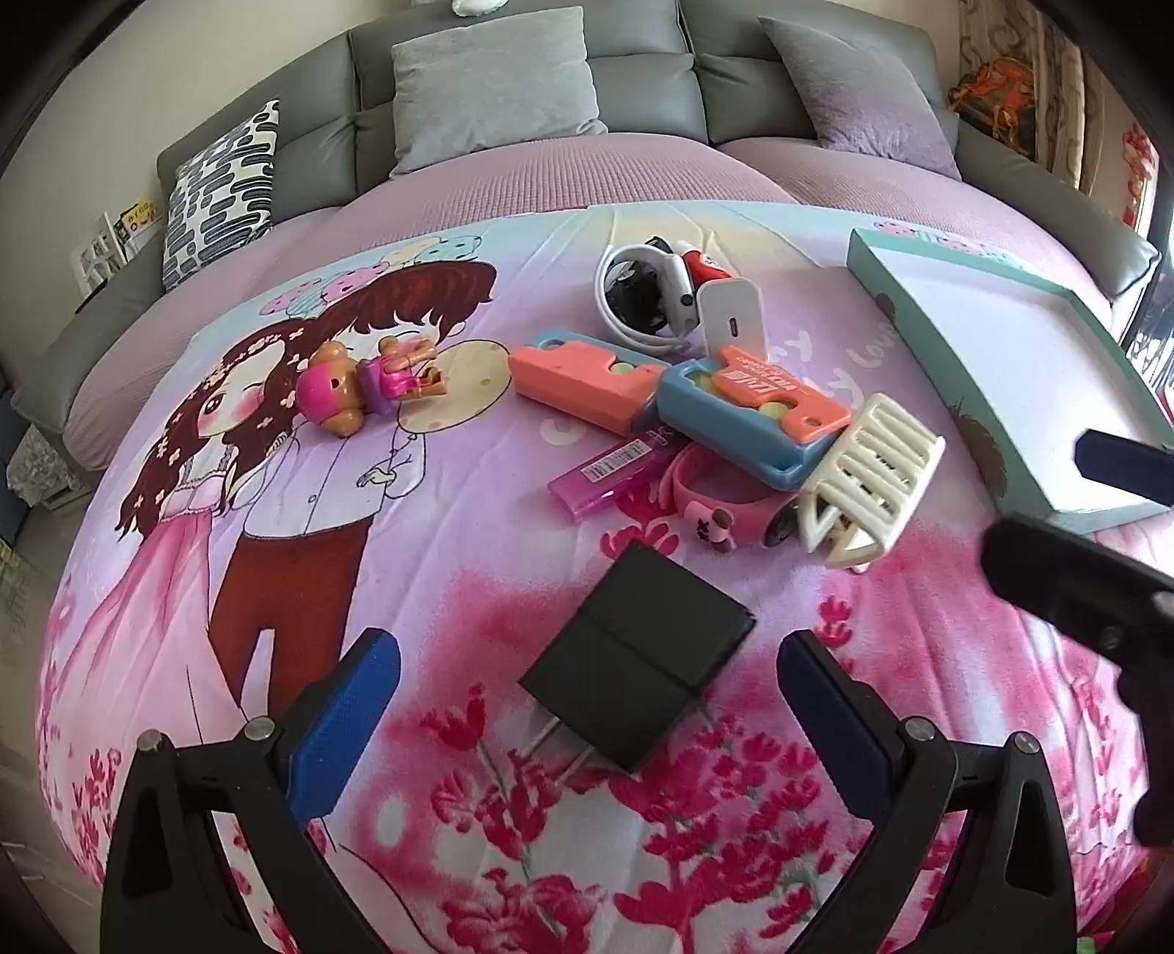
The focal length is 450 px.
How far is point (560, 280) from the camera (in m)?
0.26
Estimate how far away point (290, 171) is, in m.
0.66
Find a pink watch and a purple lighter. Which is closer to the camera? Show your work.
Pink watch: at (731, 508), depth ~ 13.4 cm
Purple lighter: at (637, 461), depth ~ 16.1 cm
Compare the depths: 13.4 < 16.1
Closer to the camera: pink watch
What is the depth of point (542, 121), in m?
0.58
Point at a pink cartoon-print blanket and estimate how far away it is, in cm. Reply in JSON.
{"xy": [242, 541], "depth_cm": 16.9}
